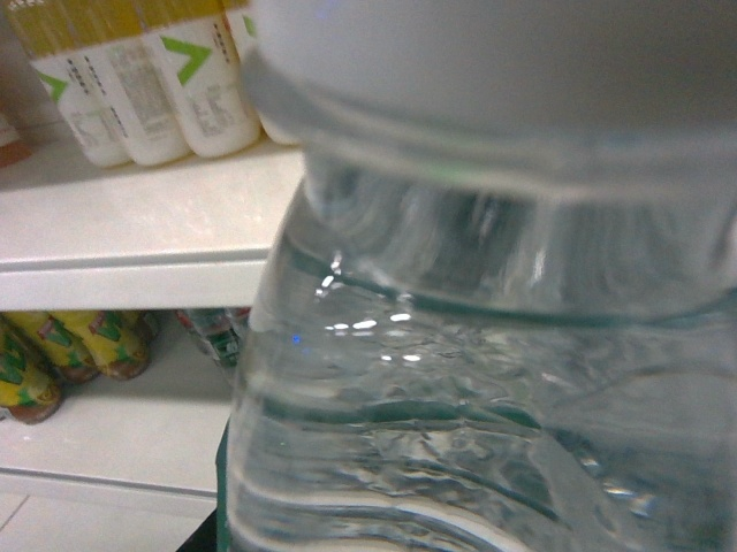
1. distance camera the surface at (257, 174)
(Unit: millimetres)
approximately 339 millimetres
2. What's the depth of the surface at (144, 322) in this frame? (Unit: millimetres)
approximately 677 millimetres
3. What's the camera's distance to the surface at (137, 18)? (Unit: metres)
approximately 0.333 metres
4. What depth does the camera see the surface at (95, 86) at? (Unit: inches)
approximately 14.4 inches
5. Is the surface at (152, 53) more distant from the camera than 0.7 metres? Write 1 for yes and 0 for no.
0
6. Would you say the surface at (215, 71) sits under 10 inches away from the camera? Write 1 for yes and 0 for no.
0
